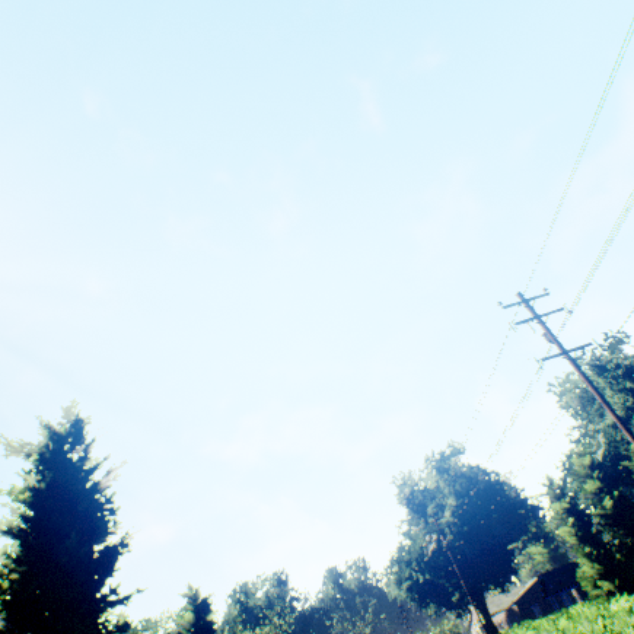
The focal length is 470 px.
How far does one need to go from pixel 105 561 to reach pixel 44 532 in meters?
1.71

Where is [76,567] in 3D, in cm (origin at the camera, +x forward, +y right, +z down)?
(1054, -554, 580)

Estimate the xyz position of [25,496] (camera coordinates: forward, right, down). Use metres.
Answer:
(11.17, -7.09, 4.39)

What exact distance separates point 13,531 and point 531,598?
265 ft

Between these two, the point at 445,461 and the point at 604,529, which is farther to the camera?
the point at 445,461

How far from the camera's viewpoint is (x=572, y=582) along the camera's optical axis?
161 feet

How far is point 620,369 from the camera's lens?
202 feet

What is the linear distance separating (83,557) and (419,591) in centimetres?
5918

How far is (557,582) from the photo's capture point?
166ft

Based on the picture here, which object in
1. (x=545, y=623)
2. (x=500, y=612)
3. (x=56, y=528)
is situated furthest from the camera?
(x=500, y=612)

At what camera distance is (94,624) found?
32.0ft

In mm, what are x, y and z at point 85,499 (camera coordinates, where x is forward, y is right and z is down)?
(11495, -5797, 4588)

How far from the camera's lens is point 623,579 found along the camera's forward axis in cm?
3973

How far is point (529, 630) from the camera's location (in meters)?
29.7

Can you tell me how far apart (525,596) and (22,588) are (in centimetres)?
8081

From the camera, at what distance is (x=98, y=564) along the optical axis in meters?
10.9

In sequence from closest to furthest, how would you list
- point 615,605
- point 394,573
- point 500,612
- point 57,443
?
point 57,443 < point 615,605 < point 394,573 < point 500,612

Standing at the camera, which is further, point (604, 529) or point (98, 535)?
point (604, 529)

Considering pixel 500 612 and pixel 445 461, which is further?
pixel 500 612

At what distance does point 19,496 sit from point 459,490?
188 feet

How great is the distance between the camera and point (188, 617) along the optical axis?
156 ft

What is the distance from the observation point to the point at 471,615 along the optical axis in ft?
250

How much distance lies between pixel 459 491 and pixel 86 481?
5660cm
